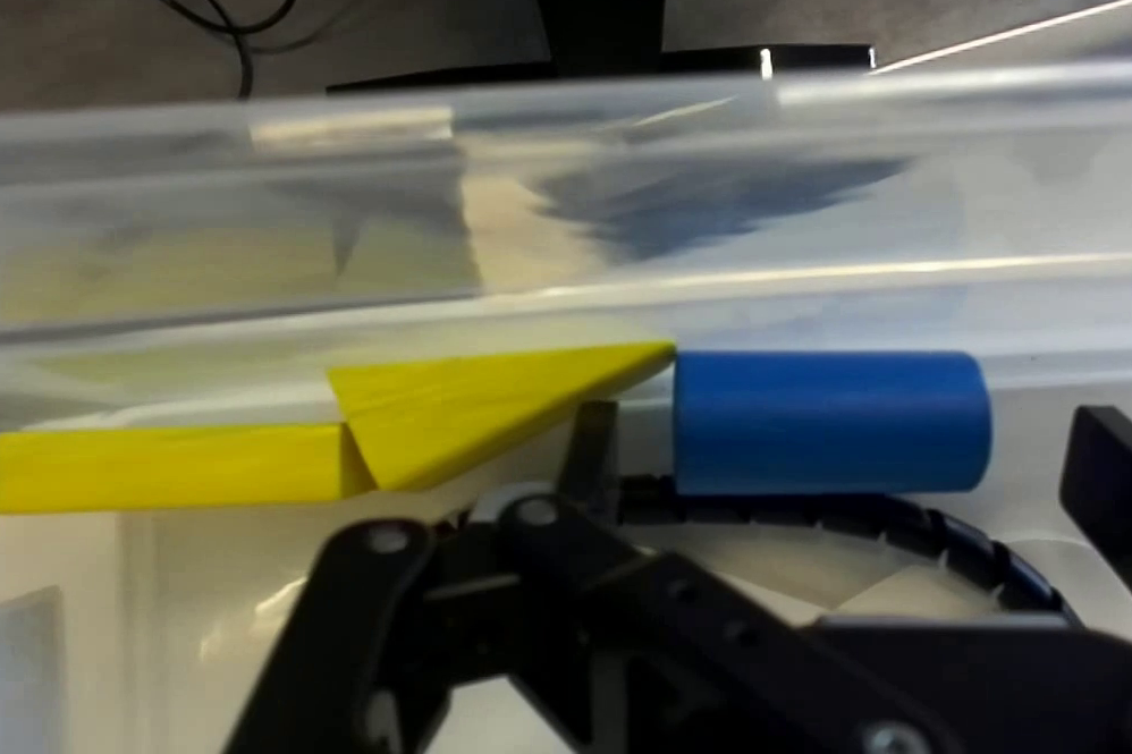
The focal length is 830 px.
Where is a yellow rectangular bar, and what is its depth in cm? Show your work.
Position in the image: (174, 467)
Edge pixels: (178, 426), (181, 506)
Size in pixels = sqrt((181 - 178)**2 + (506 - 426)**2) = 80 px
Actual size ~ 1.4 cm
Distance = focal length * actual size / size in pixels = 830 * 1.4 / 80 = 14.5 cm
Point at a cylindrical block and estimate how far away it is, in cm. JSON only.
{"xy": [831, 424], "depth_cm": 16.2}
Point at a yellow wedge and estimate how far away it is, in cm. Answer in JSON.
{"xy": [469, 409], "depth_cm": 15.3}
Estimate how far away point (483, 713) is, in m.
0.180
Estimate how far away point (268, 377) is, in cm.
15.9
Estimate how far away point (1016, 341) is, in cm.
19.3
